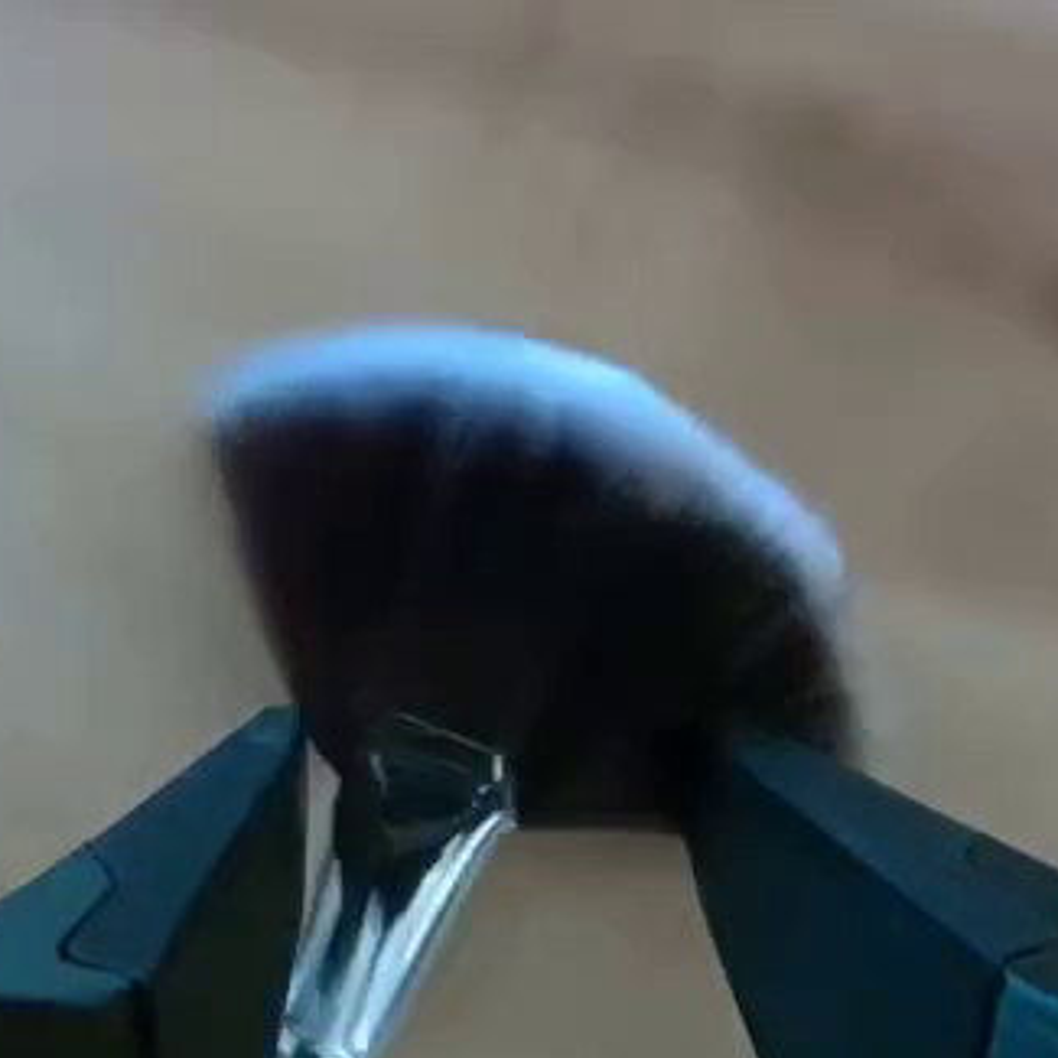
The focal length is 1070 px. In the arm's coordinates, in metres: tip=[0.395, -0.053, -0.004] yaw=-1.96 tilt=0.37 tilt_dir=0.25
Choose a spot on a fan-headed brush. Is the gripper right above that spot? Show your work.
Fan-headed brush: at (515, 587)
Going straight down, the gripper lands at: (515, 759)
Gap right in the picture ≈ 0.000 m
Gap up in the picture ≈ 0.017 m
Picture right, in the arm's axes = (cos(yaw), sin(yaw)) = (cos(-1.96), sin(-1.96)) = (-0.379, -0.925)
Picture up, in the arm's axes = (-sin(yaw), cos(yaw)) = (0.925, -0.379)
Move = gap right · picture right + gap up · picture up = 0.000 · (-0.379, -0.925) + 0.017 · (0.925, -0.379) = (0.016, -0.006) m
Target = tip + move = (0.395, -0.053) + (0.016, -0.006) = (0.411, -0.059) m
Length of the move = √(0.016² + (-0.006)²) = 0.017 m
Lined up (within 0.02 m)? 0.017 < 0.02, so yes
